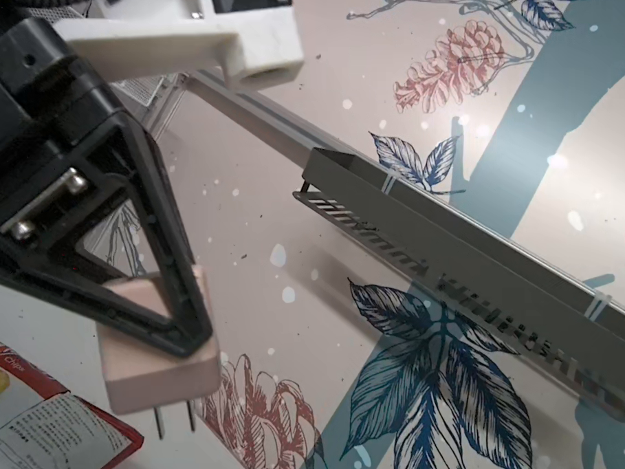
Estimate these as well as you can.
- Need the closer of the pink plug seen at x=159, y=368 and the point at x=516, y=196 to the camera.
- Comparing the pink plug seen at x=159, y=368 and the point at x=516, y=196, the smaller distance from the camera belongs to the pink plug seen at x=159, y=368.
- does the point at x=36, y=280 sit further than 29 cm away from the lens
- nope
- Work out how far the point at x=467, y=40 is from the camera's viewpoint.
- The point at x=467, y=40 has a depth from the camera of 67.4 cm.
